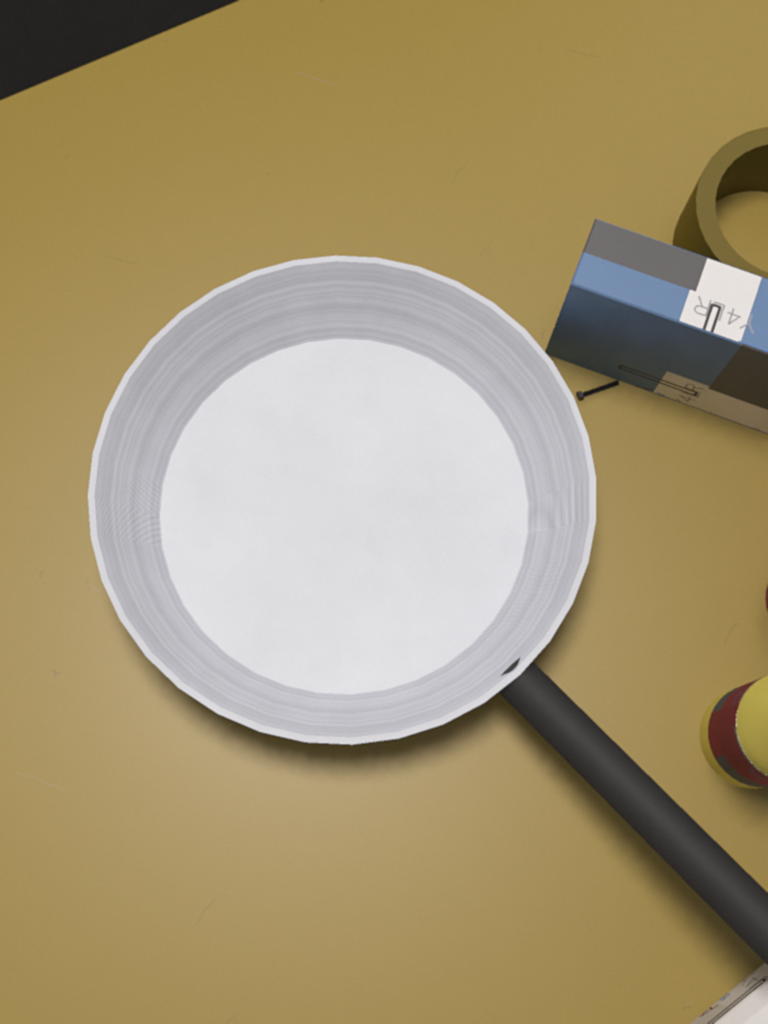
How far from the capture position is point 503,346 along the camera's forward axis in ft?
1.96

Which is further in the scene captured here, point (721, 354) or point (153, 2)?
point (153, 2)

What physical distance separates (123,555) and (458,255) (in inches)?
9.53

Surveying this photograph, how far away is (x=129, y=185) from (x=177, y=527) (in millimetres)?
197

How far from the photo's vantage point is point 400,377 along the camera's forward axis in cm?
62.5

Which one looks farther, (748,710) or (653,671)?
(653,671)

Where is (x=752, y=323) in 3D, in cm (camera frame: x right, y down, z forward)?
(16.9, -8.6, 55.0)

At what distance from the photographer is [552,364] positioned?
58.4 cm

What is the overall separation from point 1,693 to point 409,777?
0.663 feet

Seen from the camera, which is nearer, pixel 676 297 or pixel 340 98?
pixel 676 297

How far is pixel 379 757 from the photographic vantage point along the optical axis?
1.896ft

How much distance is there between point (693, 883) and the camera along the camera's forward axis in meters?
0.51

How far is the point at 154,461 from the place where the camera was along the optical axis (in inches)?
23.67

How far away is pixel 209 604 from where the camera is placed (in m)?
0.59

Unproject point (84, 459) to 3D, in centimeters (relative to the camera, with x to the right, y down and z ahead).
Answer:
(-15.4, -2.7, 61.4)

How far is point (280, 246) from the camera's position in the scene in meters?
0.65

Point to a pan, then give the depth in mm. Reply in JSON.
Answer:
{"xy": [367, 525], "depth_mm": 604}

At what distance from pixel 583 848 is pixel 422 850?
7.6 cm
